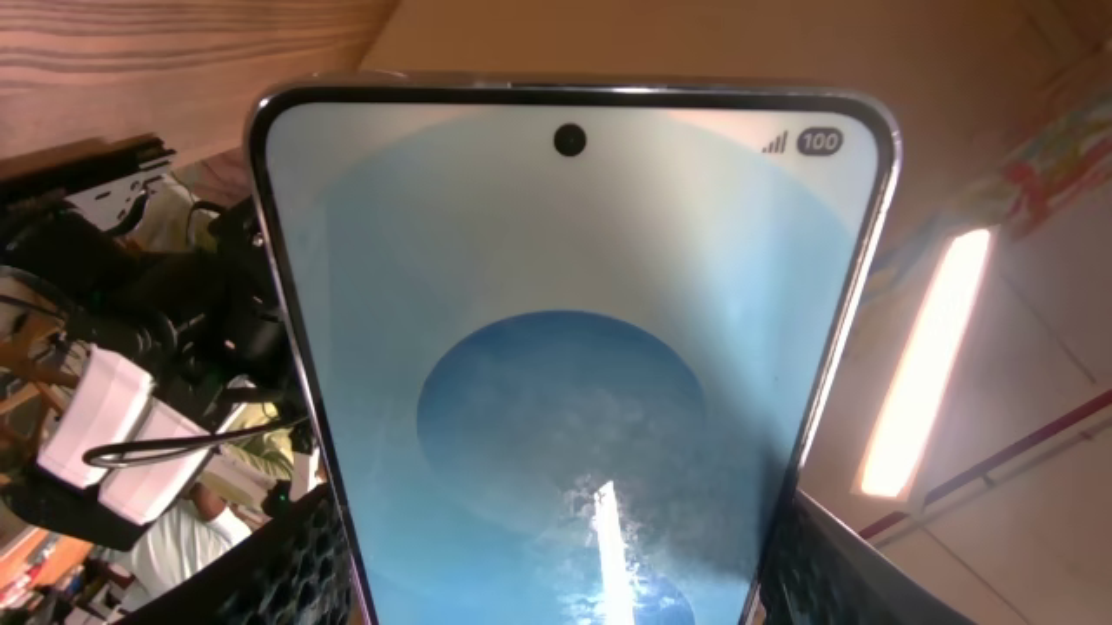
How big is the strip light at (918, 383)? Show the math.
True size ≈ 96.1 cm
Edges: (880, 495), (972, 231)
Size in the image = √((972 - 880)² + (495 - 231)²) = 280 px
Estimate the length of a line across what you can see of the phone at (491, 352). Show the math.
True size ≈ 7.1 cm
Edges: (296, 352), (838, 352)
Size in the image = 838 - 296 = 542 px
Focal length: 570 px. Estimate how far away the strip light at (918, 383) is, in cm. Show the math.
Depth = focal length × true size / size in the image = 570 × 96.1 / 280 = 195.6 cm
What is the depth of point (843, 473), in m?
2.337
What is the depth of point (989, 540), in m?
1.972
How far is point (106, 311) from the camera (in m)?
0.398
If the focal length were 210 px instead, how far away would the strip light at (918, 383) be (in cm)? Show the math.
Depth = focal length × true size / size in the image = 210 × 96.1 / 280 = 72.1 cm
